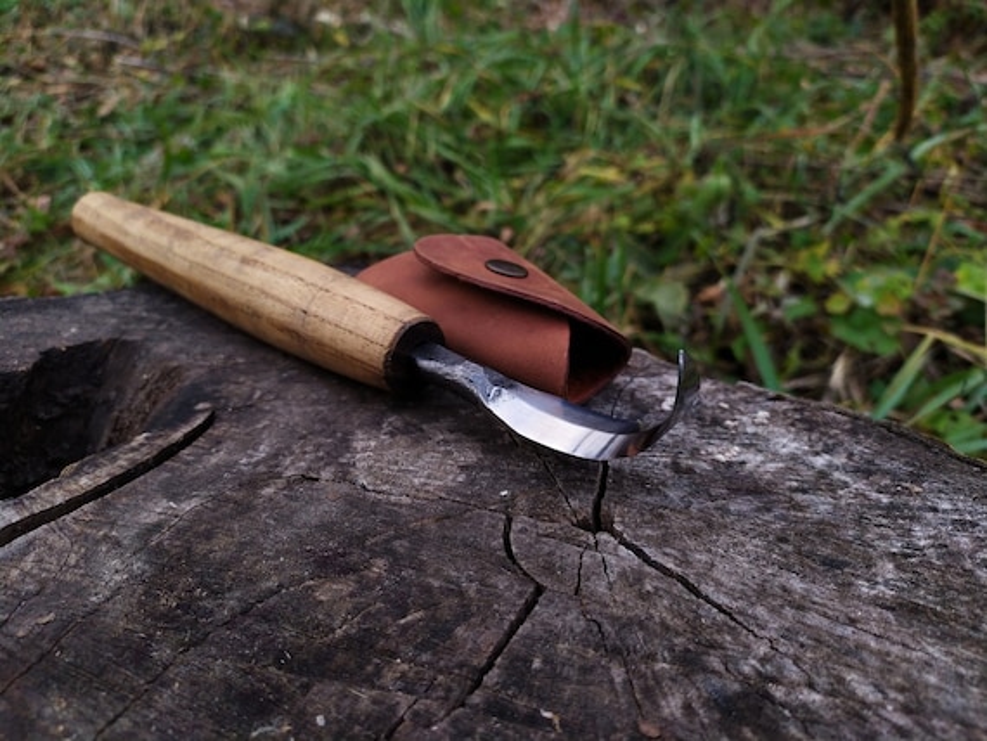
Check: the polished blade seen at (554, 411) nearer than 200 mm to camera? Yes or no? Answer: no
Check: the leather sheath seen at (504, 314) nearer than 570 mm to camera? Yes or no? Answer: yes
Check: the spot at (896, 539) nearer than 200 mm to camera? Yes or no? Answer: no
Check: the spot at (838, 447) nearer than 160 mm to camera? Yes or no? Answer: no
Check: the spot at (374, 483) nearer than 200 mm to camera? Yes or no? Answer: no
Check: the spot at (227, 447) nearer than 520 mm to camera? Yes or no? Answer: yes
